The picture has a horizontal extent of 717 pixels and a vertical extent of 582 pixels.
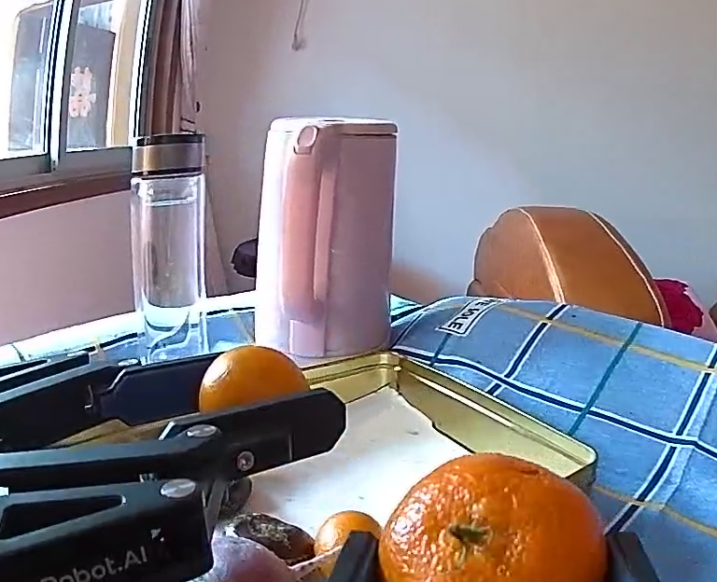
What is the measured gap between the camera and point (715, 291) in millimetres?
2397

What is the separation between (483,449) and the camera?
35.7 cm

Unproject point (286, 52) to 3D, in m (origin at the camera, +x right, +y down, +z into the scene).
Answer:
(-0.378, -1.110, 2.503)

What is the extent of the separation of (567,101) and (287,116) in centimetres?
125.5

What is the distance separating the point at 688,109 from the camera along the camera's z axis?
7.404ft

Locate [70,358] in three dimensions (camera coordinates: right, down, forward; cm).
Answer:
(-10.3, 1.9, 18.4)

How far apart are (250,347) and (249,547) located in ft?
0.269

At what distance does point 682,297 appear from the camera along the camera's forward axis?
6.128 feet

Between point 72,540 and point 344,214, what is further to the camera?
point 344,214

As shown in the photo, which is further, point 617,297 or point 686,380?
point 617,297

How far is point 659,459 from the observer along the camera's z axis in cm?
35.0

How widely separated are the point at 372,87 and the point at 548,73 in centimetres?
77.6

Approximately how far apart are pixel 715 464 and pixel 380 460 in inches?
9.24

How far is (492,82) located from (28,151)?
187.0 cm

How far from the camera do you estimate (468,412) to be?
36.8 centimetres

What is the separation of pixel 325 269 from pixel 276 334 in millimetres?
89

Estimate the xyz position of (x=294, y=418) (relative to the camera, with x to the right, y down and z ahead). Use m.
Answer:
(-0.018, 0.033, 0.151)

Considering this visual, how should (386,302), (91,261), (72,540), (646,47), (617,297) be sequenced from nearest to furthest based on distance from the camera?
(72,540)
(386,302)
(617,297)
(91,261)
(646,47)

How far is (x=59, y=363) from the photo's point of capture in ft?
0.590

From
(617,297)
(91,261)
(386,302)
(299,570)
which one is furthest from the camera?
(91,261)

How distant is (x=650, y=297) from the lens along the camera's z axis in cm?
123.5

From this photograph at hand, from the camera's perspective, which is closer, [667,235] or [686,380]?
[686,380]

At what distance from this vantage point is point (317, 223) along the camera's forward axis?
460 mm
